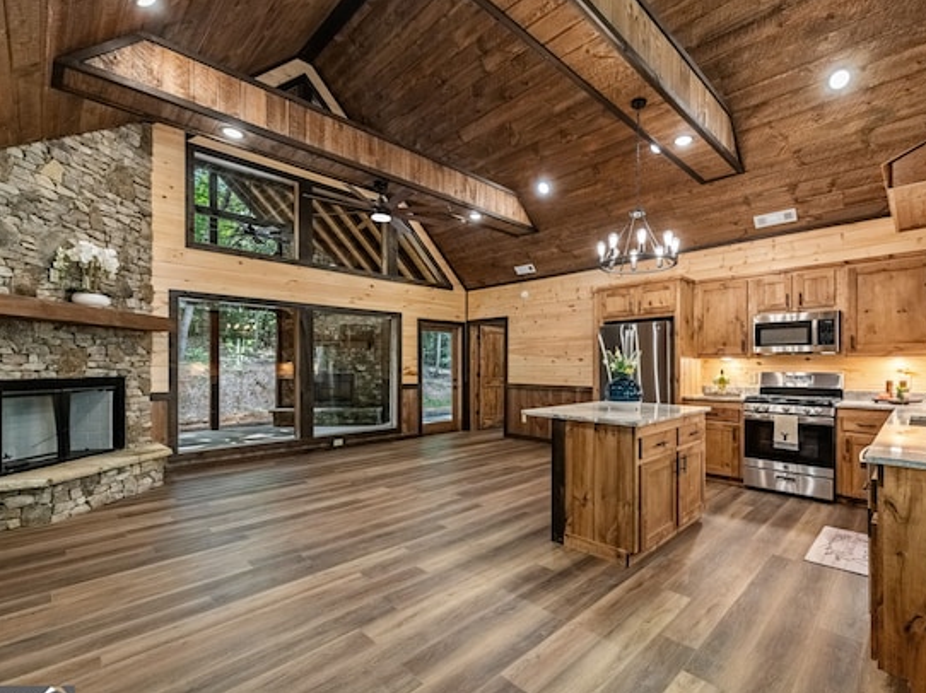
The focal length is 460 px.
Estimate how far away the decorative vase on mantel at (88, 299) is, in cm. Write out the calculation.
Opposite edges: (70, 298), (111, 301)
Actual size ≈ 37.6 cm
Size in the image = sqrt((111 - 70)^2 + (301 - 298)^2) = 41 px
Depth = focal length * actual size / size in the image = 460 * 37.6 / 41 = 421.9 cm
